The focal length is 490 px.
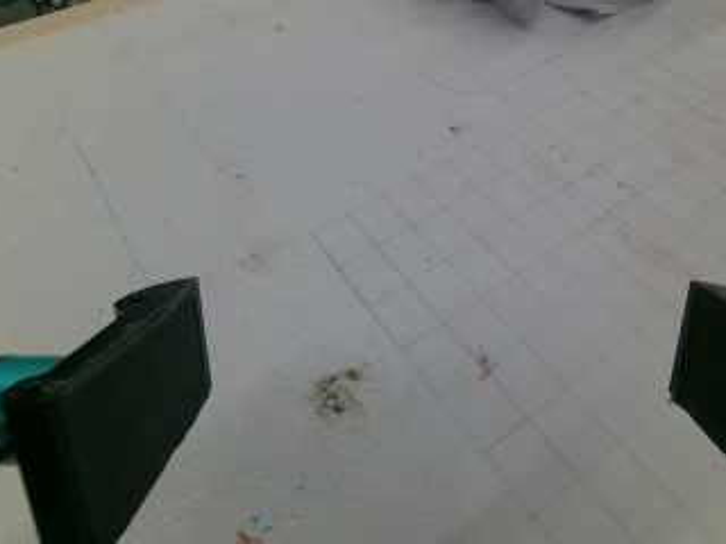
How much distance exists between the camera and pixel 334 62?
1.007 feet

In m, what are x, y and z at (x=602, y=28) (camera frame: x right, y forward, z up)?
(0.157, 0.314, 0.161)

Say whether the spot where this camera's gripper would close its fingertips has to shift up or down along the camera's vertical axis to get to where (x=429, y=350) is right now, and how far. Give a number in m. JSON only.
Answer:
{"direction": "down", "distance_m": 0.022}

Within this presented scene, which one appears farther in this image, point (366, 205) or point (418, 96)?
point (418, 96)

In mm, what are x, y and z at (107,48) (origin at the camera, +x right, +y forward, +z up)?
(-168, 332, 147)

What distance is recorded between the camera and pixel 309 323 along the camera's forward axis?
198 mm

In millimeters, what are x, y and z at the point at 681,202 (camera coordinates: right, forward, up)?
(150, 222, 33)

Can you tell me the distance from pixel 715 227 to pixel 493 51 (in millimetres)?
169

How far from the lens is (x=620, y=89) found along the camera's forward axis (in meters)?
0.274

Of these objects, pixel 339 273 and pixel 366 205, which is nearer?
pixel 339 273

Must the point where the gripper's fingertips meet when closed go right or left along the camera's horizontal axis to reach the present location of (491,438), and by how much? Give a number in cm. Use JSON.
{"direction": "right", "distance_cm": 2.8}

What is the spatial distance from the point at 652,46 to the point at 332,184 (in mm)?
228

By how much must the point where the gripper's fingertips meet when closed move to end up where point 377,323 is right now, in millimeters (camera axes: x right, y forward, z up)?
(-10, 83, -13)

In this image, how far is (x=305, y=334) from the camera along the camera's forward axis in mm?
195

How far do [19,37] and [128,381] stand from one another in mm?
400

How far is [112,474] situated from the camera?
0.219 feet

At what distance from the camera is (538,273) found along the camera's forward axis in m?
0.205

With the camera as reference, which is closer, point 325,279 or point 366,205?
point 325,279

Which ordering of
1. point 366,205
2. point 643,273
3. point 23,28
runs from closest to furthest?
point 643,273 → point 366,205 → point 23,28

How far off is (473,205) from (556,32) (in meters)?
0.168

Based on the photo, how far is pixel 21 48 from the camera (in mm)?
338

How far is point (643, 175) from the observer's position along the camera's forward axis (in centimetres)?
23.4

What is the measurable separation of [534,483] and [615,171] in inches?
6.27

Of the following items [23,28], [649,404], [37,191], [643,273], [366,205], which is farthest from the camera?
[23,28]

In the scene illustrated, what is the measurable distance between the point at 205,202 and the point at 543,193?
6.38 inches

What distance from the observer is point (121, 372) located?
7.1 cm

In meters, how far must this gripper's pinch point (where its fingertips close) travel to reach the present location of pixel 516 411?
0.081
